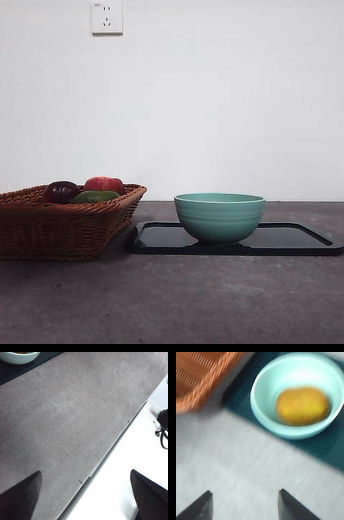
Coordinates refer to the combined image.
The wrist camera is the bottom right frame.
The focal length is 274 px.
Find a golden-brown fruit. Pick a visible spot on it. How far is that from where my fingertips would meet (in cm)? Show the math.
Where the fingertips would meet: pixel (246, 499), depth: about 12.3 cm
Golden-brown fruit: pixel (303, 405), depth: about 35.6 cm
Forward = object depth - fingertip depth = 35.6 - 12.3 = 23.3 cm
Right of the fingertips: about 7.6 cm
Down from the fingertips: about -6.5 cm
Straight-line distance = sqrt(forward^2 + right^2 + down^2) = sqrt(23.3^2 + 7.6^2 + (-6.5)^2) = 25.4 cm
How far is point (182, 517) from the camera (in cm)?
9.6
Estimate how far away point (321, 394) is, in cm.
36.1
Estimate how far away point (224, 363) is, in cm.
39.7
